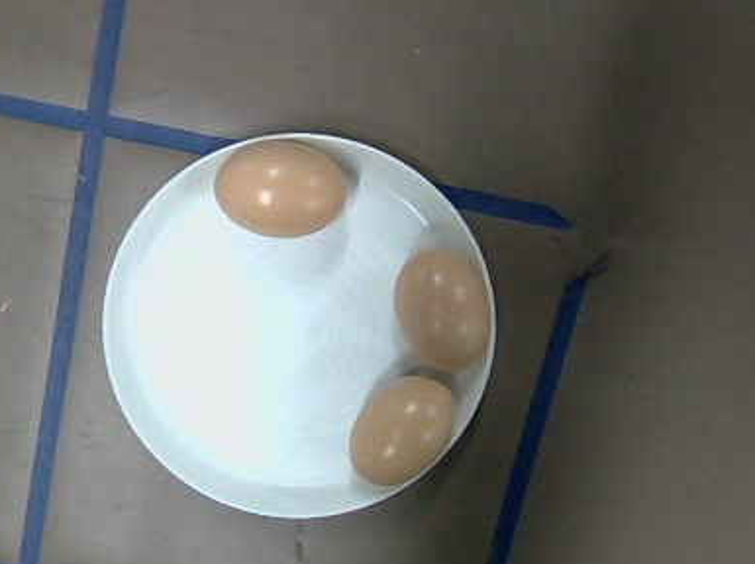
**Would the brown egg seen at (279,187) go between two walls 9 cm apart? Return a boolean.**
True

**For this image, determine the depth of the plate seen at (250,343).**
43.9 cm

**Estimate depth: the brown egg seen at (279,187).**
38.1 cm

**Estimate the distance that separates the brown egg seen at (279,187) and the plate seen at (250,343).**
8.9 cm

